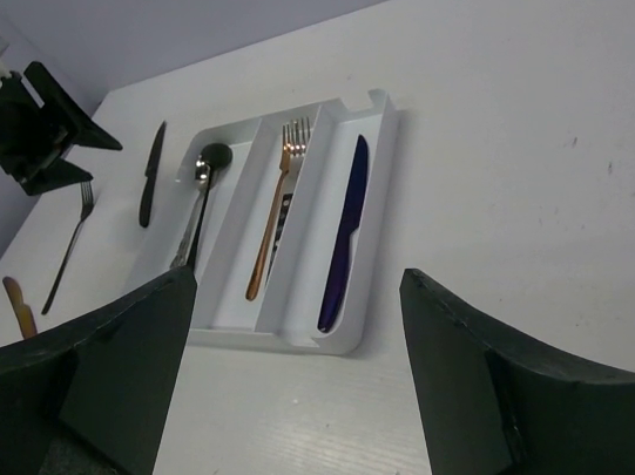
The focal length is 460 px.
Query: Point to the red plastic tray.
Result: I can't spot any red plastic tray.
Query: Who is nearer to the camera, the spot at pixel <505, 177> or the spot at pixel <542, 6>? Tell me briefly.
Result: Looks like the spot at pixel <505, 177>.
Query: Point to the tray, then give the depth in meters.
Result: <379, 195>, 0.416 metres
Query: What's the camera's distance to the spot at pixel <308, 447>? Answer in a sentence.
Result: The spot at pixel <308, 447> sits about 0.335 metres away.
